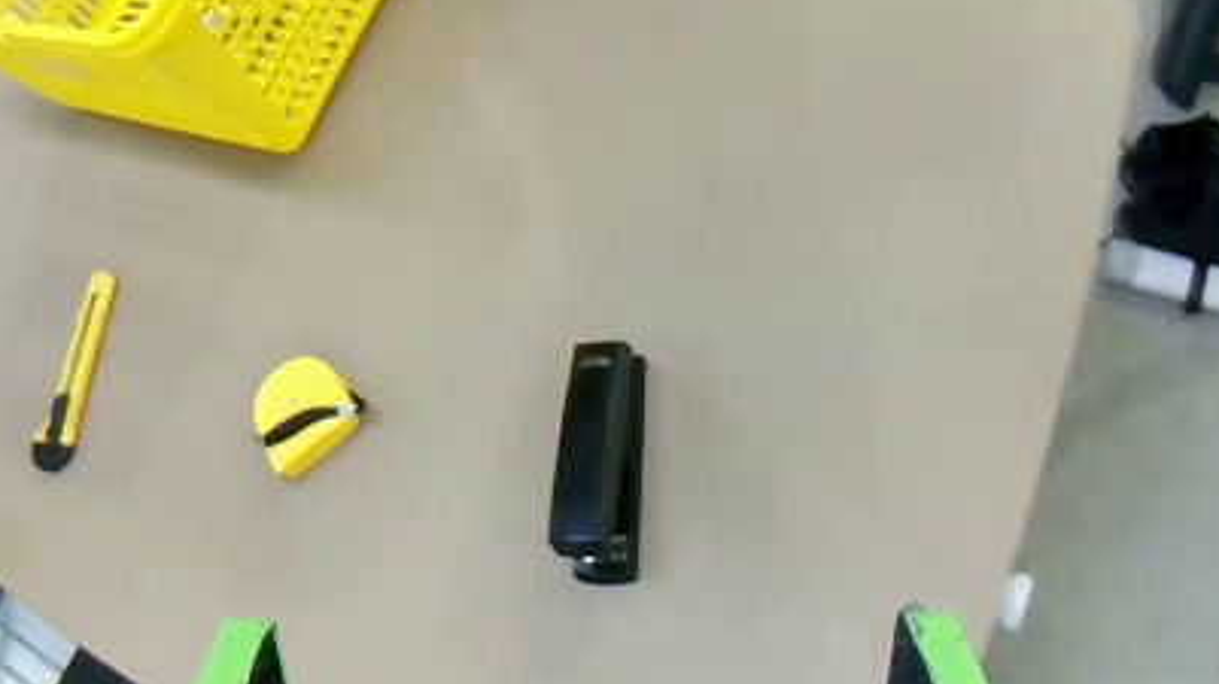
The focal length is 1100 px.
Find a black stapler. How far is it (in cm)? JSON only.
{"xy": [600, 442], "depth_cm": 53.0}
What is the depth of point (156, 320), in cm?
70.9
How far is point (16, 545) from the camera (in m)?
0.678
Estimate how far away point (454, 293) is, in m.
0.639
